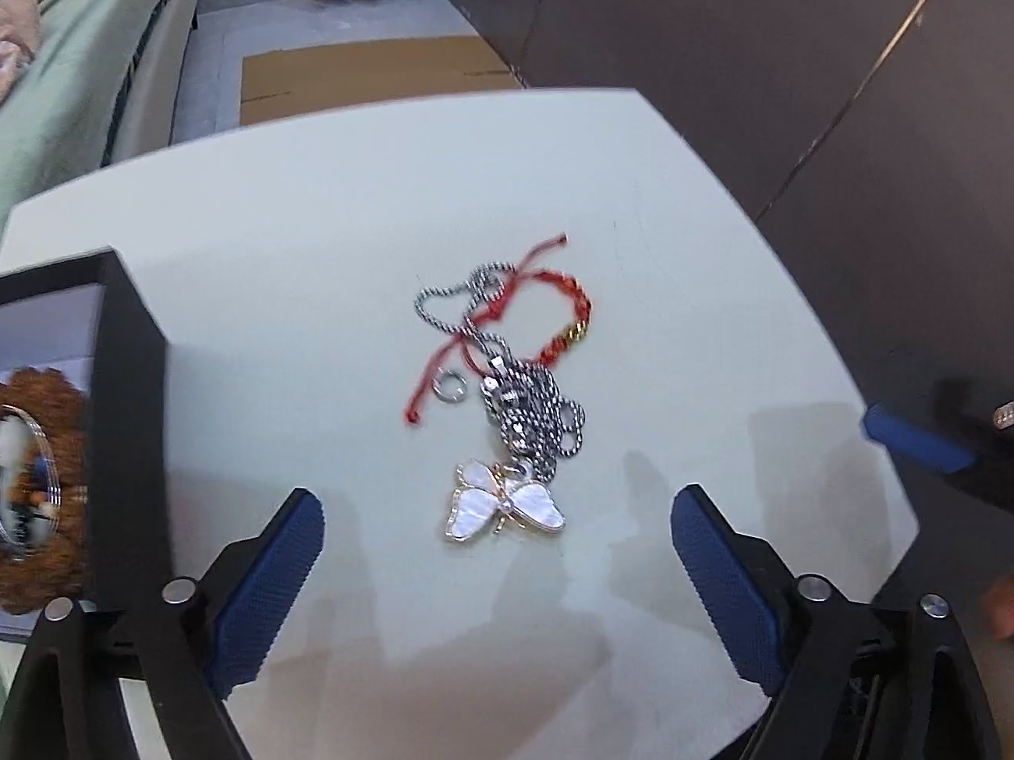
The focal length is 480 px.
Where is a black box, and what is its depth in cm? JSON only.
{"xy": [106, 346], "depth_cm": 10.2}
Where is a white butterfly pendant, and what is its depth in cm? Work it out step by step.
Location: (487, 494)
Opposite edges: (452, 502), (549, 493)
Apparent span = sqrt((549 - 452)^2 + (502 - 493)^2) = 97 px
Actual span: about 3.4 cm
Distance = focal length * actual span / apparent span = 480 * 3.4 / 97 = 16.8 cm
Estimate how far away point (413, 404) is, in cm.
17.4
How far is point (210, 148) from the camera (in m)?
0.21
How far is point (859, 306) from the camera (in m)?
0.49
